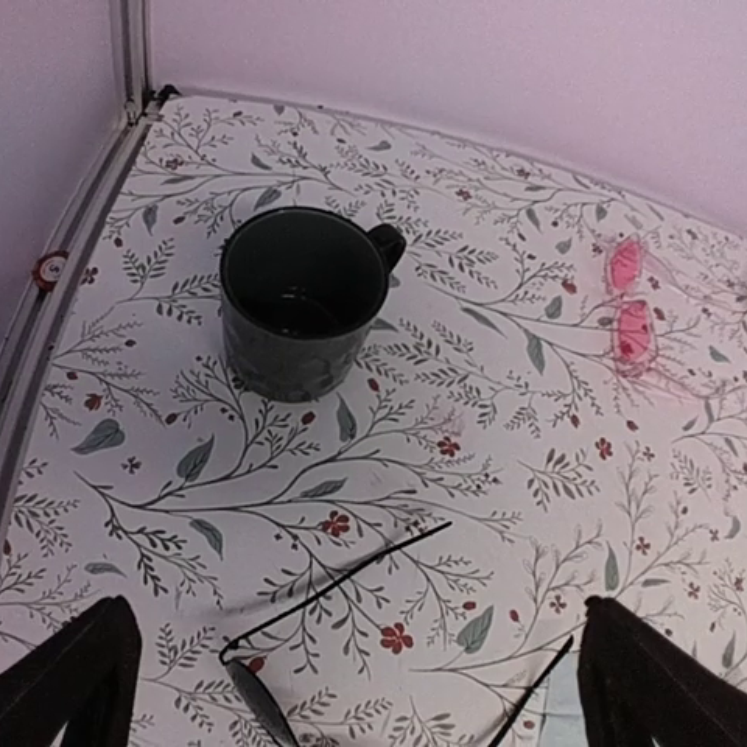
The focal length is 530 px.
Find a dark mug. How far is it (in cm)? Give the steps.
Position in the image: (305, 276)
Opposite edges: (259, 392), (328, 212)
Size in pixels = √((328 − 259)² + (392 − 212)²) = 193 px
Physical size ≈ 11.4 cm
Depth = focal length × physical size / size in pixels = 530 × 11.4 / 193 = 31.3 cm
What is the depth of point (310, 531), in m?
0.295
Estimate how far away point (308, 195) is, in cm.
42.2
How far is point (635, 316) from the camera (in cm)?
41.5
